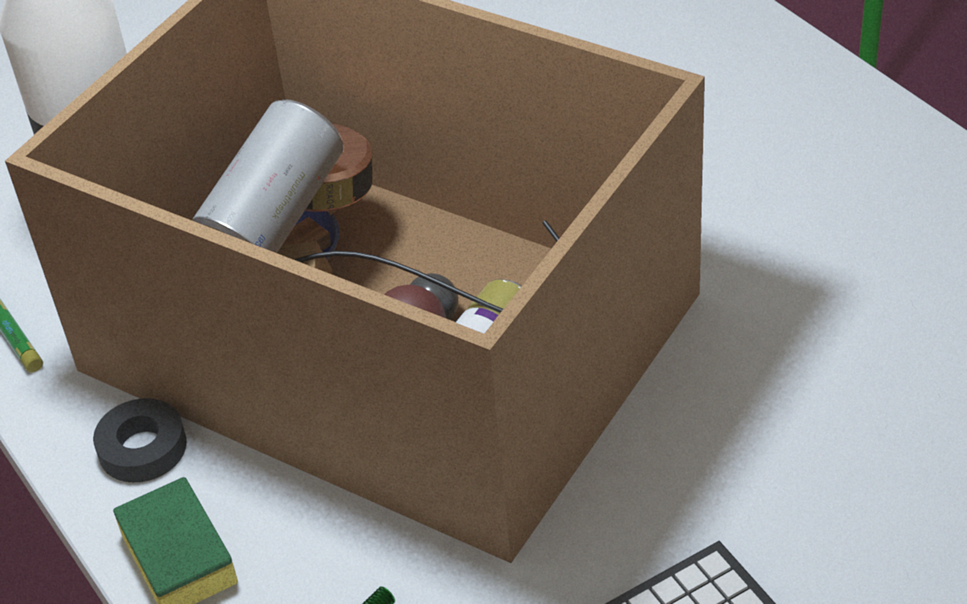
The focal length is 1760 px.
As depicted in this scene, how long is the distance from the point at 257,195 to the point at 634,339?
298 millimetres

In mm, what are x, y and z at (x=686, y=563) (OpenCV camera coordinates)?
(139, 180, 1209)

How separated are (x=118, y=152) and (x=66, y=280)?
0.106 metres

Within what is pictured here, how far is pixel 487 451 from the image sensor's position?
1157 millimetres

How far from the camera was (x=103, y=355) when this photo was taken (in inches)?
53.43

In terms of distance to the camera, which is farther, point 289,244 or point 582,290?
point 289,244

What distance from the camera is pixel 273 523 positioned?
1276 mm

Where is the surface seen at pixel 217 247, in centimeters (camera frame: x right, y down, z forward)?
(-17.6, -3.6, 116.8)

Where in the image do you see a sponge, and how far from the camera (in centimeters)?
(175, 544), 123.0 centimeters

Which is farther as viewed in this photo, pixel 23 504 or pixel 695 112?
pixel 23 504

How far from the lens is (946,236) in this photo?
4.711 feet

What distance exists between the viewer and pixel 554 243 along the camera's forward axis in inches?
57.01

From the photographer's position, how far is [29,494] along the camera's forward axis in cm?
235.2

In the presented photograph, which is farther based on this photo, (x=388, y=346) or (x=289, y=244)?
(x=289, y=244)

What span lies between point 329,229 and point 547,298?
37.3 cm

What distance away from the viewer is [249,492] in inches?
51.10

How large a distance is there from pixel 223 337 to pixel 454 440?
19.2 cm

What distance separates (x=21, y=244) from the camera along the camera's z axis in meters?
1.509
